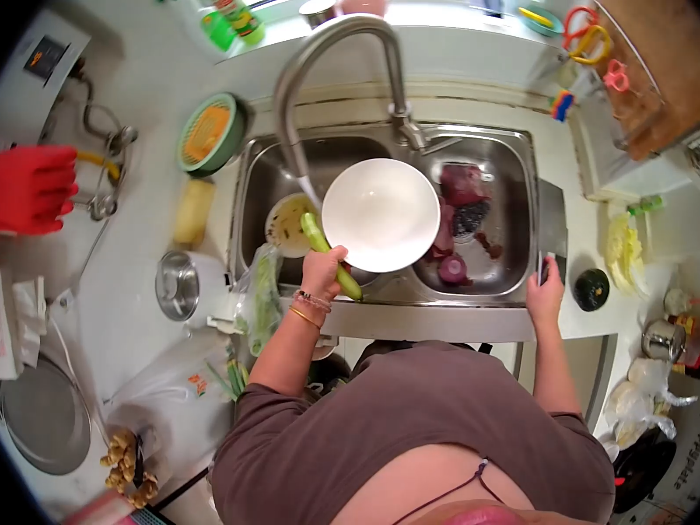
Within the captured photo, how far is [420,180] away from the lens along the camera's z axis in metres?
0.461

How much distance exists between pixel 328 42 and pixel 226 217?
558mm

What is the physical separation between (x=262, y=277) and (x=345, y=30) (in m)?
0.526

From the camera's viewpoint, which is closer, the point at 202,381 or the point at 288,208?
the point at 202,381

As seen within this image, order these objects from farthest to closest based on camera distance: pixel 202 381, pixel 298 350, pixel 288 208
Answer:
pixel 288 208 > pixel 202 381 > pixel 298 350

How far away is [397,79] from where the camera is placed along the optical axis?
0.363 m

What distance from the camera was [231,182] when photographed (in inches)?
26.39

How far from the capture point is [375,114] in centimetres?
62.8

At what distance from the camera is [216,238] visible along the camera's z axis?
0.654 meters

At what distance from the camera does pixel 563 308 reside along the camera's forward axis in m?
0.473

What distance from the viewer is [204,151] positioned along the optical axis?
610 millimetres

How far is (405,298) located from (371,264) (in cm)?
15.1

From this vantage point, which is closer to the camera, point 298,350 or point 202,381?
point 298,350

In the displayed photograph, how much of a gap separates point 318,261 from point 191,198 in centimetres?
44.6

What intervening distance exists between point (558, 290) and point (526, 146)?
368 millimetres

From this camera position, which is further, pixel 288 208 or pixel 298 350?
pixel 288 208

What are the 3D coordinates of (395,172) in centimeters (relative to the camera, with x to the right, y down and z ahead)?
(8.2, -16.5, 47.1)

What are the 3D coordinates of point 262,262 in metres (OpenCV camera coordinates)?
(-0.214, 0.001, 0.636)

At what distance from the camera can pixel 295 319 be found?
403 millimetres

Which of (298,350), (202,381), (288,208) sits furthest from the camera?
(288,208)

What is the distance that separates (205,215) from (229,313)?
272 mm

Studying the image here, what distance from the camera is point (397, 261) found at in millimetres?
454

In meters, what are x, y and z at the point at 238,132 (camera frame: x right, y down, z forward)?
(-0.281, -0.319, 0.571)
